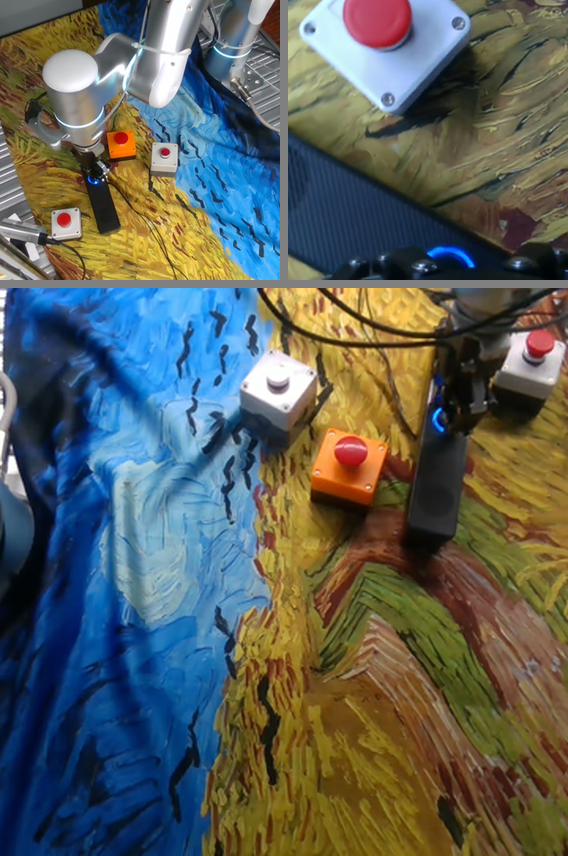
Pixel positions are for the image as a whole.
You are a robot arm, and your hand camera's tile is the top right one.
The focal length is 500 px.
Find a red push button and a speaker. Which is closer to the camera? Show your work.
Red push button: at (385, 24), depth ≈ 24.6 cm
Speaker: at (306, 200), depth ≈ 28.2 cm
Compare the depths: 24.6 < 28.2
Closer: red push button
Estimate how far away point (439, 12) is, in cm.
27.7
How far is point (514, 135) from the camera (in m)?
0.340
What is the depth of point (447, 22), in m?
0.276
